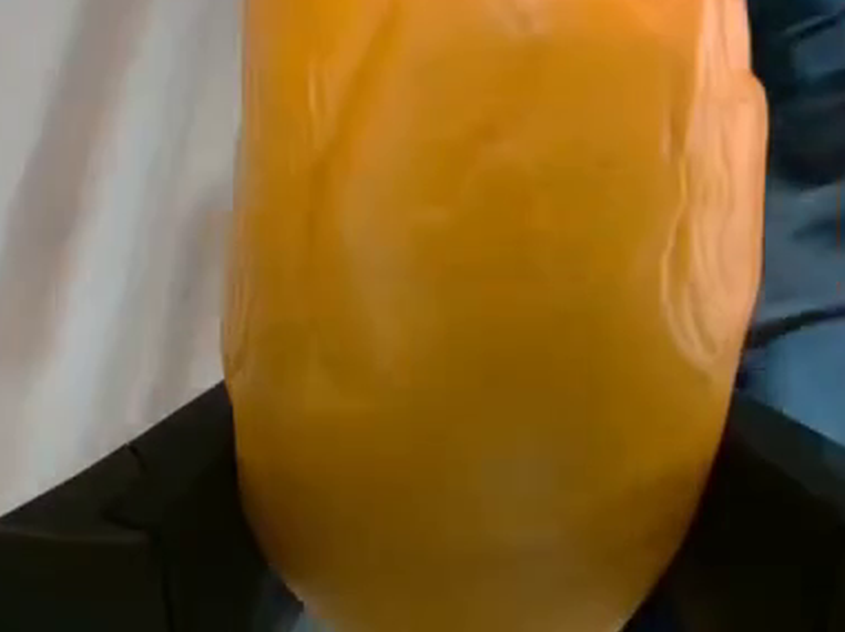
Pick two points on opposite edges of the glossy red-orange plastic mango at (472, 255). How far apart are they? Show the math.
Actual span: about 5.3 cm
Edges: (231, 255), (759, 255)
Apparent span = 759 - 231 = 528 px
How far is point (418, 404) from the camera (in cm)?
6.7
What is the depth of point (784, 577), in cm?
6.6
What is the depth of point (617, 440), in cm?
6.9
